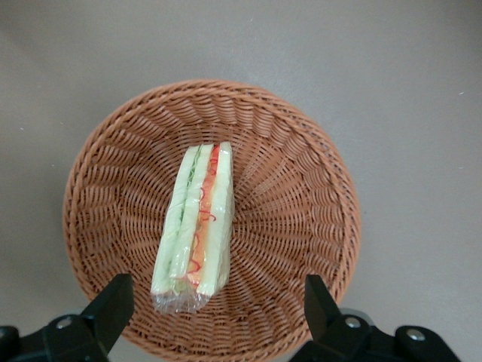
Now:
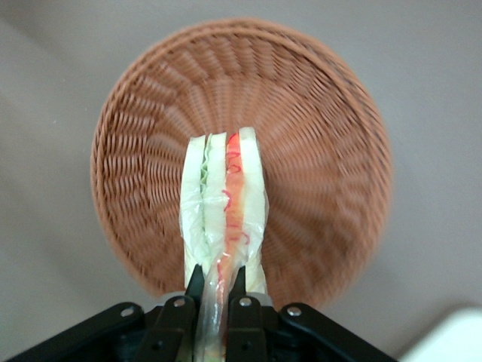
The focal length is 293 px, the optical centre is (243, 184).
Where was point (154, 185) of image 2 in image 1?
[129, 216]
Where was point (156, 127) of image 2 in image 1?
[140, 160]
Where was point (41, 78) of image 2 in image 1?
[11, 79]
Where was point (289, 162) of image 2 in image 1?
[267, 216]
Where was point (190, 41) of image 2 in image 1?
[193, 94]
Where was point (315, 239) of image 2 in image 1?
[280, 288]
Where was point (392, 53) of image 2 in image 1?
[372, 135]
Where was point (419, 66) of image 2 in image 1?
[391, 151]
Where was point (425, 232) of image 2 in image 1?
[372, 290]
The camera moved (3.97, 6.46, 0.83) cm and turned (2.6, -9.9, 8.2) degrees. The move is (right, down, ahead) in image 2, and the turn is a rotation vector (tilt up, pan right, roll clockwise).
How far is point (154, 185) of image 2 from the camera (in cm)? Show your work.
Same point in image 1: (129, 216)
Lens distortion: small
With the camera's turn undone = (129, 216) rotated by (-2.6, 9.9, -8.2) degrees = (190, 239)
Shift in y = 239 - 185 = 54 px
Pixels from centre = 239 - 184 = 55 px
Depth = (focal length * move down - pixels from centre * move ahead) / shift = (293 * 6.46 - 55 * 0.83) / 54 = (1892.78 - 45.65) / 54 = 1847.13 / 54 = 34.2 cm
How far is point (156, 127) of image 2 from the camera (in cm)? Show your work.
Same point in image 1: (140, 160)
Lens distortion: small
With the camera's turn undone = (140, 160) rotated by (-2.6, 9.9, -8.2) degrees = (193, 185)
Shift in y = 185 - 127 = 58 px
Pixels from centre = 185 - 184 = 1 px
Depth = (focal length * move down - pixels from centre * move ahead) / shift = (293 * 6.46 - 1 * 0.83) / 58 = (1892.78 - 0.83) / 58 = 1891.95 / 58 = 32.6 cm
